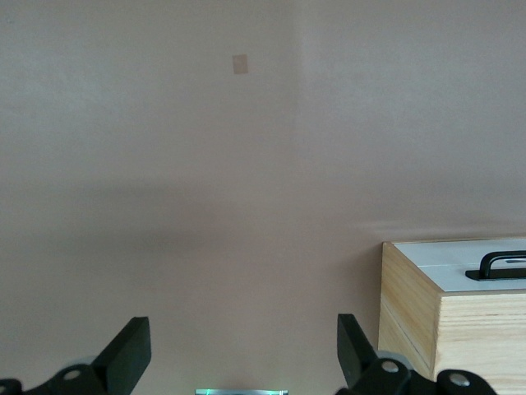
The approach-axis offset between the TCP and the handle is 27cm.
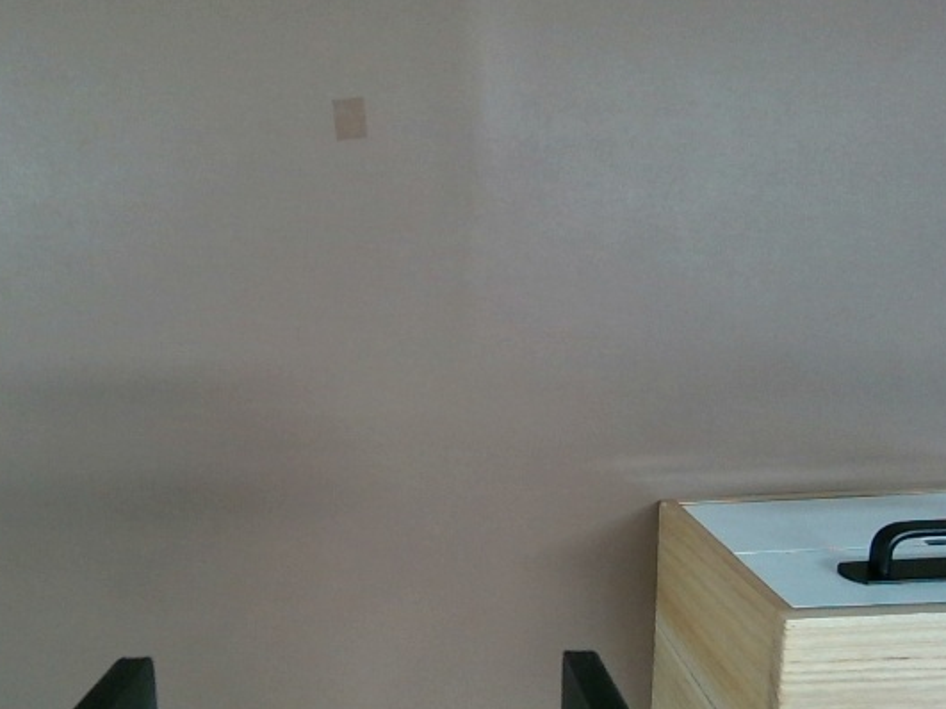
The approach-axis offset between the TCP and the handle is 27cm.
